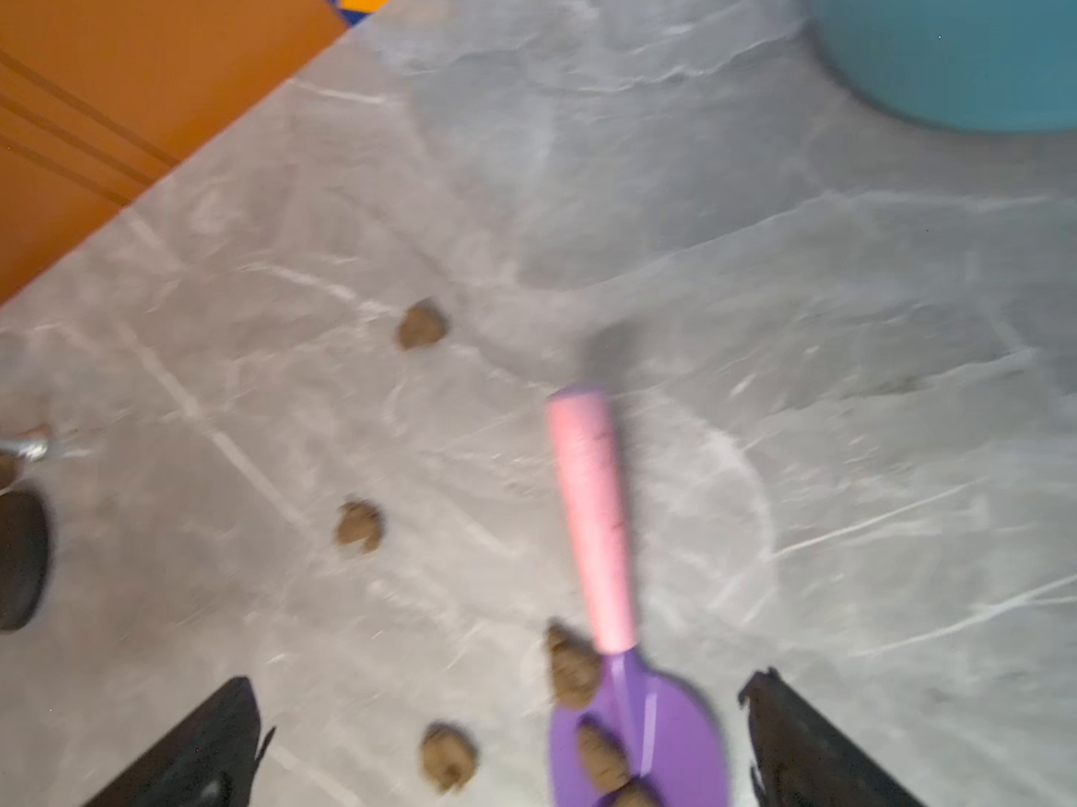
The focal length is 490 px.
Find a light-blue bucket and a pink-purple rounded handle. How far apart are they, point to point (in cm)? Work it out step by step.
Light-blue bucket: at (971, 61), depth ≈ 16.9 cm
Pink-purple rounded handle: at (580, 413), depth ≈ 19.9 cm
Gap in the image plane ≈ 17.1 cm
Depth gap = 19.9 - 16.9 = 3.0 cm
Straight-line distance = sqrt(gap in the image plane^2 + depth gap^2) = sqrt(17.1^2 + 3.0^2) = 17.4 cm
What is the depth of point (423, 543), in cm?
26.7
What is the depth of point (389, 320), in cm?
29.9
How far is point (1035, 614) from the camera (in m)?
0.162
